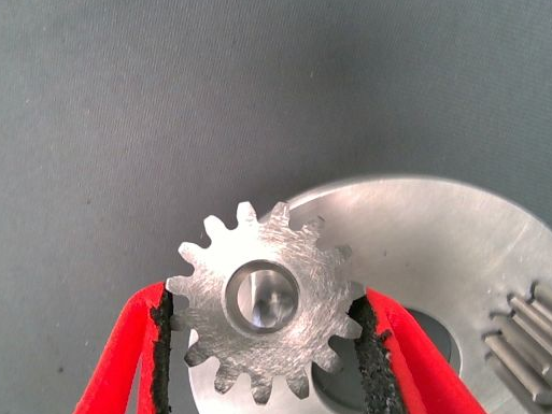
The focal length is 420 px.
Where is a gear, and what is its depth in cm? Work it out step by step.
Position in the image: (300, 342)
Edges: (174, 315), (352, 288)
Apparent size = √((352 - 174)² + (315 - 288)²) = 180 px
Real size ≈ 3.6 cm
Distance = focal length × real size / apparent size = 420 × 3.6 / 180 = 8.4 cm
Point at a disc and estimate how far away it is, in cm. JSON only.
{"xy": [428, 240], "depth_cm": 12.7}
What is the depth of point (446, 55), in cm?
11.8
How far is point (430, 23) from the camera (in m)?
0.12
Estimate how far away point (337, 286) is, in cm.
8.3
